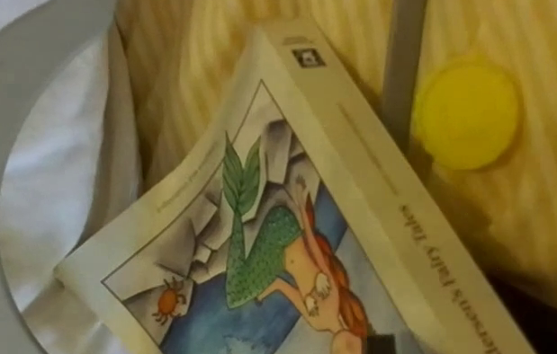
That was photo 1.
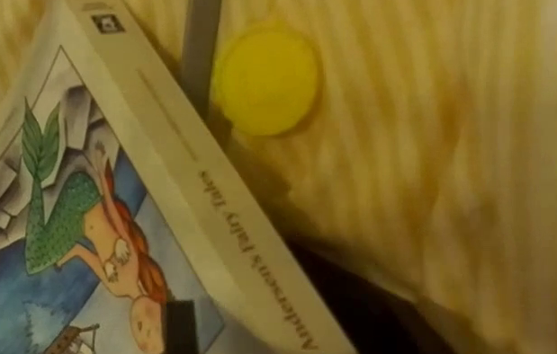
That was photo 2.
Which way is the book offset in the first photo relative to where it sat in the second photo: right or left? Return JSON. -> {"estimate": "right"}
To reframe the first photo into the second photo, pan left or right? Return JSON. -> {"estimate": "right"}
